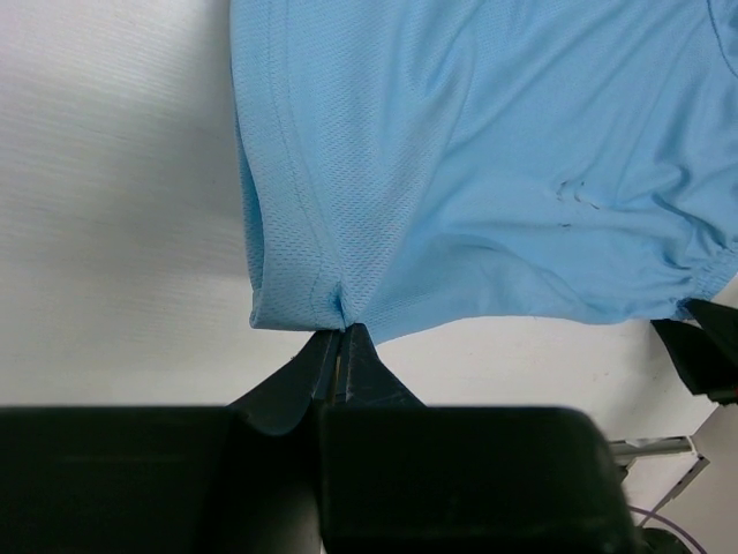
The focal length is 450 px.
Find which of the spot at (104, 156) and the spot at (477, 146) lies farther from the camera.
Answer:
spot at (477, 146)
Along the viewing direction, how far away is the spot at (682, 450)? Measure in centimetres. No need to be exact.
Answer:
70
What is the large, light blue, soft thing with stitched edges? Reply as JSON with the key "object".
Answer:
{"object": "piece of fabric, likely a garment"}
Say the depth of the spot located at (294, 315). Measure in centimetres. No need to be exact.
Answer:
14
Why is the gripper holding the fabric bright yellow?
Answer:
The gripper holding the fabric is black, not bright yellow.
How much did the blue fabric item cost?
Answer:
Can't tell from the photo
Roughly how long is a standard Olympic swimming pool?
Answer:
About 50 metres
